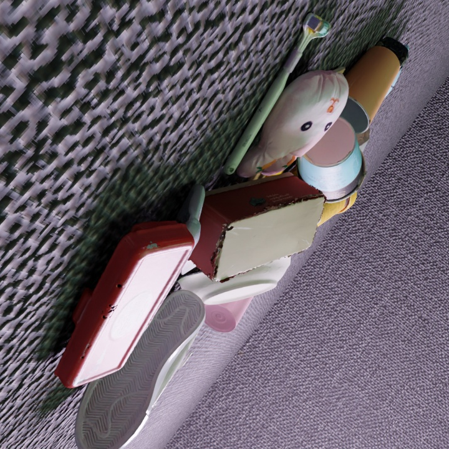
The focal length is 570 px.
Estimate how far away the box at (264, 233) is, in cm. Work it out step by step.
Edge pixels: (198, 240), (323, 208)
True size ≈ 14.8 cm
Size in pixels = √((323 - 198)² + (240 - 208)²) = 129 px
Depth = focal length · true size / size in pixels = 570 · 14.8 / 129 = 65.4 cm
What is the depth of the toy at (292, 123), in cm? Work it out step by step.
Edge pixels: (332, 70), (266, 175)
True size ≈ 14.4 cm
Size in pixels = √((332 - 266)² + (175 - 70)²) = 124 px
Depth = focal length · true size / size in pixels = 570 · 14.4 / 124 = 66.2 cm
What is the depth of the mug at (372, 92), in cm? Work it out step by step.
Edge pixels: (389, 47), (345, 119)
True size ≈ 12.5 cm
Size in pixels = √((389 - 345)² + (119 - 47)²) = 84 px
Depth = focal length · true size / size in pixels = 570 · 12.5 / 84 = 84.8 cm
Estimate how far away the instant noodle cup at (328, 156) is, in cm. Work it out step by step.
Edge pixels: (300, 177), (352, 126)
True size ≈ 10.4 cm
Size in pixels = √((352 - 300)² + (177 - 126)²) = 73 px
Depth = focal length · true size / size in pixels = 570 · 10.4 / 73 = 81.2 cm
